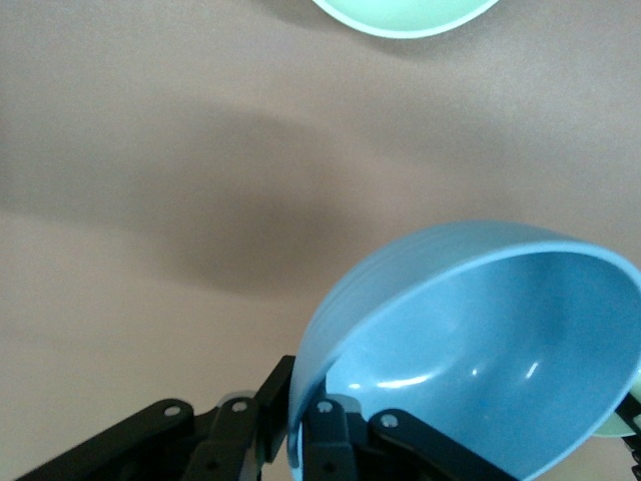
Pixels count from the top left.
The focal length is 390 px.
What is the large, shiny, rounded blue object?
It is a bowl.
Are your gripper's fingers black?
Yes, they are black.
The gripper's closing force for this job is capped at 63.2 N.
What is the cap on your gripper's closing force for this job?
The closing force is capped at 63.2 N.
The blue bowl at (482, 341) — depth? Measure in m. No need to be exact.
0.18 m
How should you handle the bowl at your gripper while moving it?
Keep a steady grip on its rim and move it slowly so it doesn't slip or knock into anything.
